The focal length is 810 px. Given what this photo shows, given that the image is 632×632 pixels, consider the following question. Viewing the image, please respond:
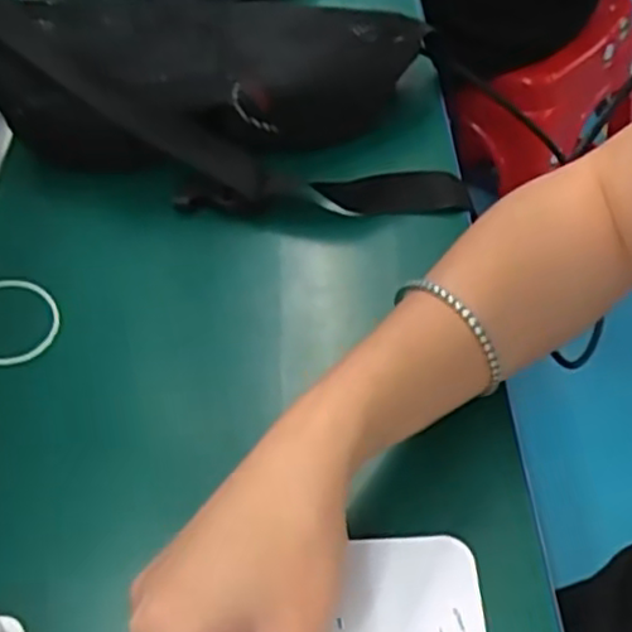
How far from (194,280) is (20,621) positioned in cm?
19.3

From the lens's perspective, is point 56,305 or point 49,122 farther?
point 49,122

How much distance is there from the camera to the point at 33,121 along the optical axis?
20.29 inches

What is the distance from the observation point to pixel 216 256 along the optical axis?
0.47m

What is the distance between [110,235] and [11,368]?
9.9cm

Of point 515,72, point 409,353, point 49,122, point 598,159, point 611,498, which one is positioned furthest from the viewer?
point 611,498

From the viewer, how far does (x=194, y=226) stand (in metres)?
0.48

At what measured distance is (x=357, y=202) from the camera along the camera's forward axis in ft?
1.56

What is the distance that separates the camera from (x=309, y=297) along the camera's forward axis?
44.7 centimetres

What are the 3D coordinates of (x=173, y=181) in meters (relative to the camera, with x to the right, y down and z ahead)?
(-0.083, -0.079, 0.482)

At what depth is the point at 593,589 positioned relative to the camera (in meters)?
0.51

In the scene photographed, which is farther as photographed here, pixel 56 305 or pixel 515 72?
pixel 515 72

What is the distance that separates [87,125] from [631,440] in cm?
86.9

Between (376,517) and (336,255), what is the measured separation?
175 mm

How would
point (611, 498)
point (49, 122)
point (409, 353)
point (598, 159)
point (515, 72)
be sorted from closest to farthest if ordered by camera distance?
point (409, 353) < point (598, 159) < point (49, 122) < point (515, 72) < point (611, 498)

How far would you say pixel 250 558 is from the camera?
271 millimetres

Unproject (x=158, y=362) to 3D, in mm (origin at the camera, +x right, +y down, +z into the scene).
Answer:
(-81, 24, 424)

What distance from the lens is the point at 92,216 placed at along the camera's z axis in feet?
1.64

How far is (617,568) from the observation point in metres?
0.50

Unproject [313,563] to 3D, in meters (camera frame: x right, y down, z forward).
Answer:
(-0.001, 0.084, 0.277)

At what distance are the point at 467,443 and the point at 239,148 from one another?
0.24 metres

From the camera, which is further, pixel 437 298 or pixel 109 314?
pixel 109 314

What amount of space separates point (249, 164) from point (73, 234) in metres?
0.11
